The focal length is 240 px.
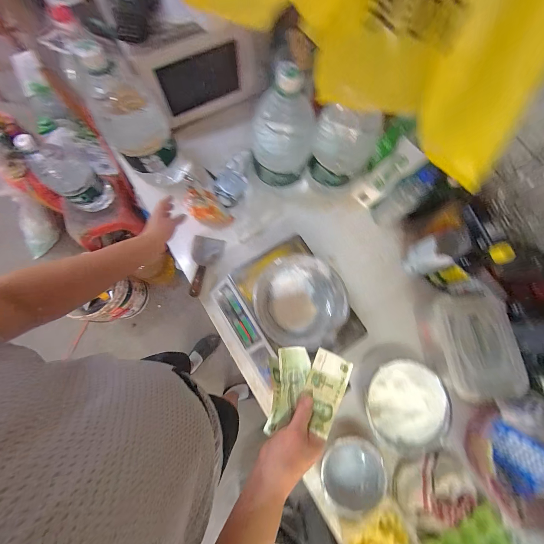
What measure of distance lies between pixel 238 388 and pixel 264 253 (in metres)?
0.980

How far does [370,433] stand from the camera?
0.609 metres

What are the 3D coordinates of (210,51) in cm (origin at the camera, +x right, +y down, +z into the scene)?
(-18.4, -65.4, 71.2)

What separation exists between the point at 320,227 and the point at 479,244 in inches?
16.91

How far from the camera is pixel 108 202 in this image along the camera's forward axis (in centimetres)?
116.8

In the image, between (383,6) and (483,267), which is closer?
(383,6)

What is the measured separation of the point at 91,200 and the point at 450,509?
5.271 feet

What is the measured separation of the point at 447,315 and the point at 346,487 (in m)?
0.513

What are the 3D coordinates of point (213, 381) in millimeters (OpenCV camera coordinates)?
(-329, 620, 1356)

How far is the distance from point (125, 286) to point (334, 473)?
1167 millimetres

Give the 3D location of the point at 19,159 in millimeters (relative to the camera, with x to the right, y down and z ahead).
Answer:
(-1033, -461, 982)

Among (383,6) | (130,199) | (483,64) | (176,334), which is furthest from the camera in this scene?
(176,334)

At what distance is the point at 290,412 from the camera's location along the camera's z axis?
0.373 metres

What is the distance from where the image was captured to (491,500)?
0.569m

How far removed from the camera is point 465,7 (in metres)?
0.157

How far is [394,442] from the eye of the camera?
62.8 centimetres

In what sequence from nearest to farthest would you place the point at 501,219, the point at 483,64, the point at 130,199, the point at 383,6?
the point at 483,64
the point at 383,6
the point at 501,219
the point at 130,199

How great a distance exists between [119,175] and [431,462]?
5.516 feet

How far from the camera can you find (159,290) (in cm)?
150.1

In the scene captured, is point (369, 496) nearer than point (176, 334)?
Yes

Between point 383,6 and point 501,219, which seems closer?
point 383,6

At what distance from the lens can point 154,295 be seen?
149.8cm

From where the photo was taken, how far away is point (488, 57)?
17.0 centimetres
